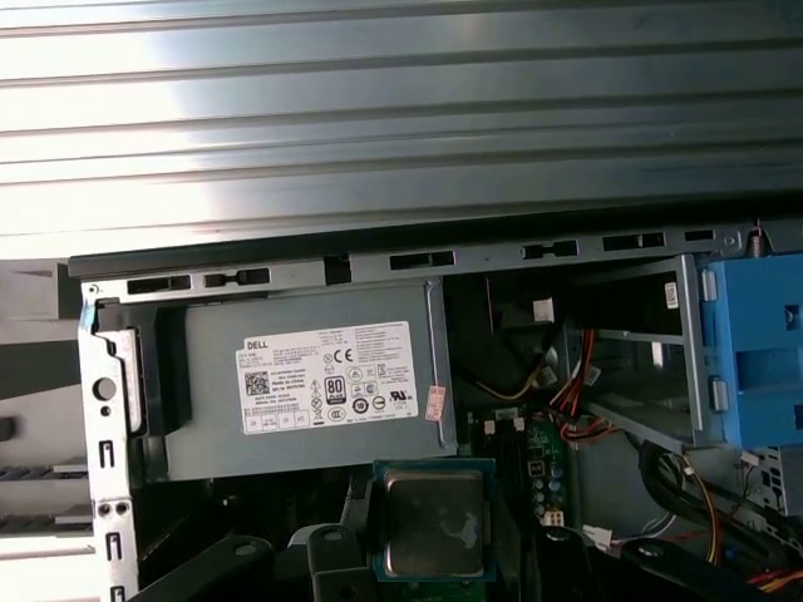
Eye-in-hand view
Q1. How wide do my fingers need to spread to hold the grey power supply box seen at <310, 379>? Tell me briefly.
A1. Approximately 8cm.

Q2. Work out how long the grey power supply box seen at <310, 379> is. Answer in a sentence.
A2. My estimate is 11cm.

Q3. Camera-to-grey power supply box seen at <310, 379> range? Tell me briefly.
A3. 22cm or so.

